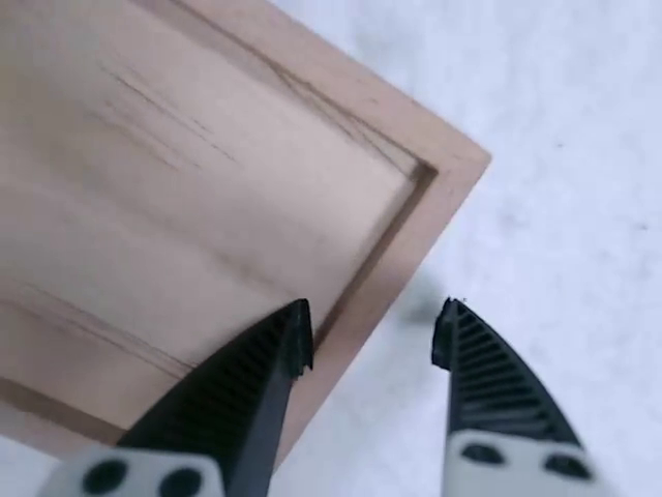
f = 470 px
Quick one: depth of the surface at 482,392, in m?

0.092

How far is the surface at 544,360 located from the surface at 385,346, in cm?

4.3

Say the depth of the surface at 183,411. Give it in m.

0.087

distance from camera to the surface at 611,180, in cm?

11.6

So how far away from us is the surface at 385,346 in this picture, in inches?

4.9

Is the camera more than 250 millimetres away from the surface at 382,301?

no

